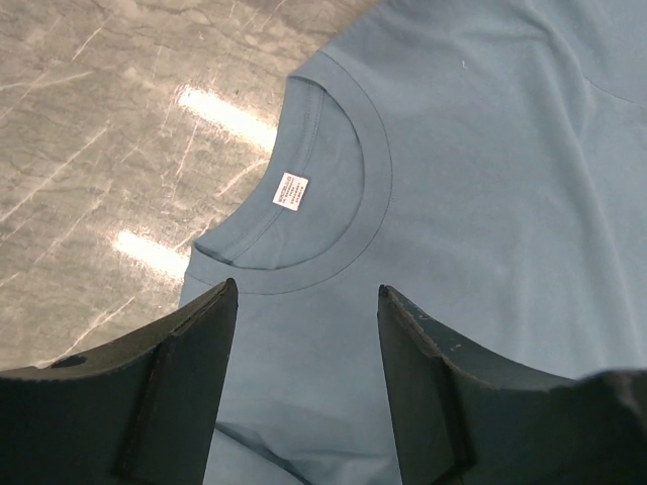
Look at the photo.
### How far must the arm move sideways so the gripper is aligned with the blue t-shirt near (466, 135) in mm?
right 121 mm

### fingertips to the small white tag near (288, 196), forward component along the gripper's pointing direction only in mm?
147 mm

### please estimate depth for the blue t-shirt near (466, 135)
Measure in mm.
320 mm

